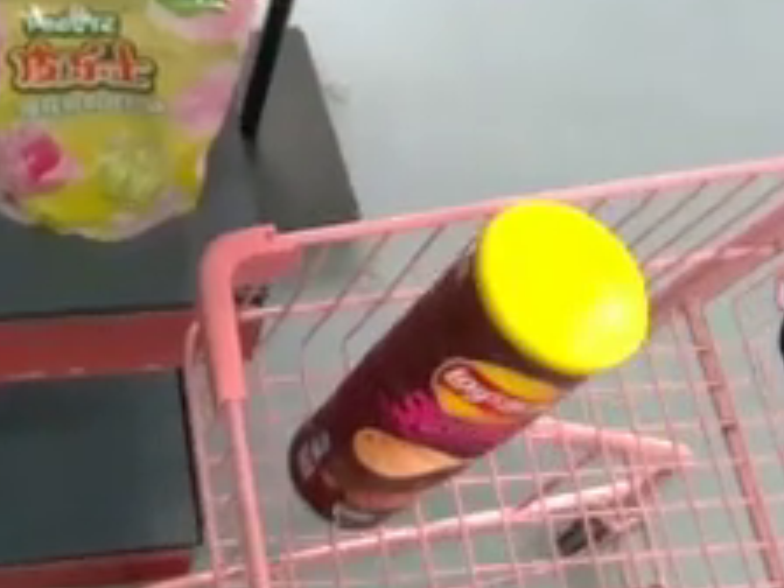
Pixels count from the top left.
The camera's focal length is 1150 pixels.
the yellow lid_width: 6.9 cm
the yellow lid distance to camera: 41.4 cm
